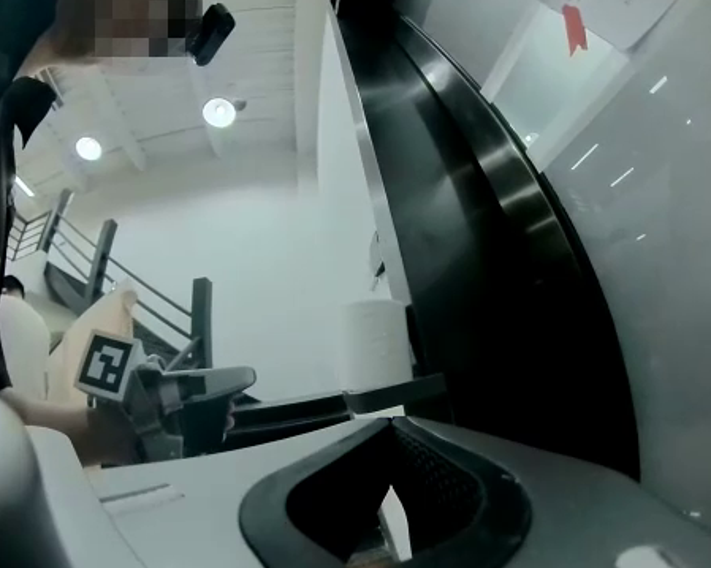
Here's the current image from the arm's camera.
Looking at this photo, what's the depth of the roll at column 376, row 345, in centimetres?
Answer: Estimated at 25.8 cm.
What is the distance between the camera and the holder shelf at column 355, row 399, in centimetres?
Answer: That's 21.0 cm.
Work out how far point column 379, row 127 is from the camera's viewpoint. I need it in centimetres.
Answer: It's 42.4 cm away.
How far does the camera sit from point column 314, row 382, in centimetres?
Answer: Depth: 310.5 cm.
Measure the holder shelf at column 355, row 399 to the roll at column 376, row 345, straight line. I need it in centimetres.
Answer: I'd say 6.7 cm.
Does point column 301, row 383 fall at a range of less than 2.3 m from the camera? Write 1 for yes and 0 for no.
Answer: 0
